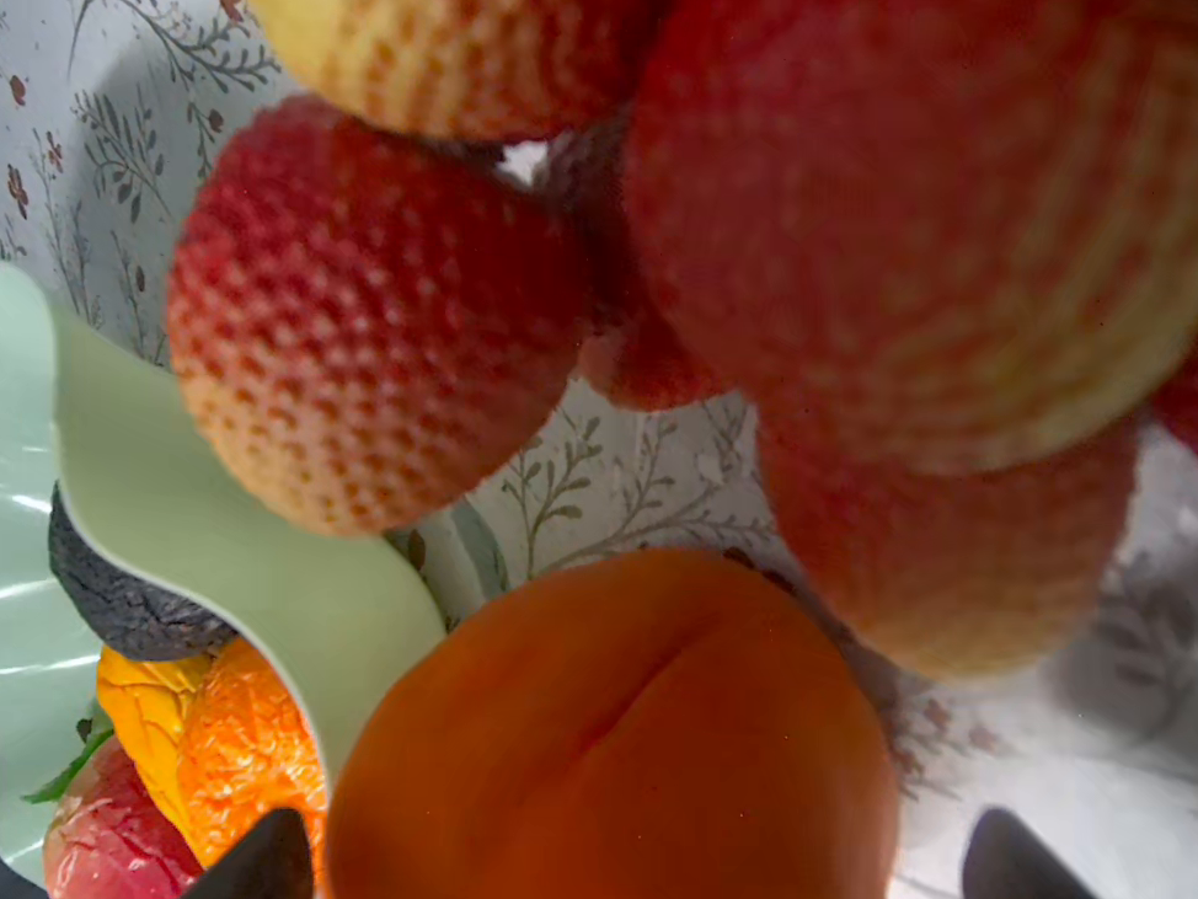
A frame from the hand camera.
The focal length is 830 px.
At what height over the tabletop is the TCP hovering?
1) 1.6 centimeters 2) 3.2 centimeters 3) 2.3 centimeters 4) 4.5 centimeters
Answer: 4
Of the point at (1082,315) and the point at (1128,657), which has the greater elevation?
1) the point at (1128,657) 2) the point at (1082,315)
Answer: 2
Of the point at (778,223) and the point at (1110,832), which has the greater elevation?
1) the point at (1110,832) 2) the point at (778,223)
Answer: 2
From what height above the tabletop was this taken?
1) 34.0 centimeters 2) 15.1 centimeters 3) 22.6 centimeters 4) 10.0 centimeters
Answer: 4
